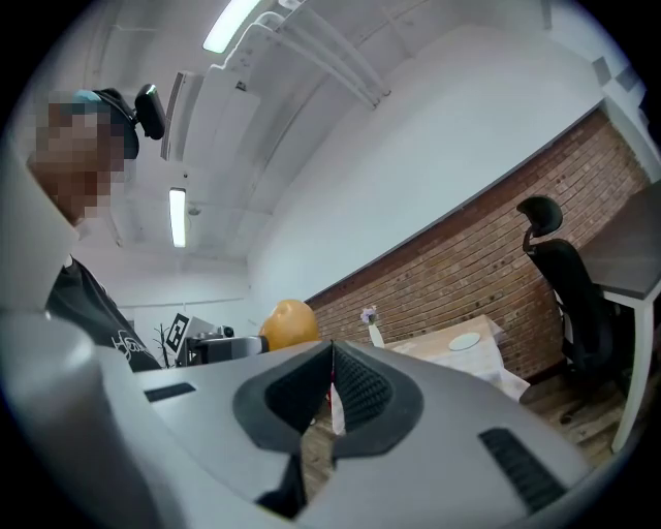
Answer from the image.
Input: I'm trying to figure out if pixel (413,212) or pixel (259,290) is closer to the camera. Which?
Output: Pixel (413,212)
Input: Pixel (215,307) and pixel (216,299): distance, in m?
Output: About 0.18 meters
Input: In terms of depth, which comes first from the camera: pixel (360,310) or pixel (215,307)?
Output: Pixel (360,310)
